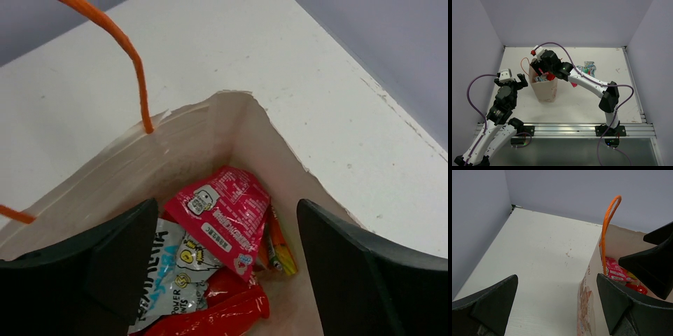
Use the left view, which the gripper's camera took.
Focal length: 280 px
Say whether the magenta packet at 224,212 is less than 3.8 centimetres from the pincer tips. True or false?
False.
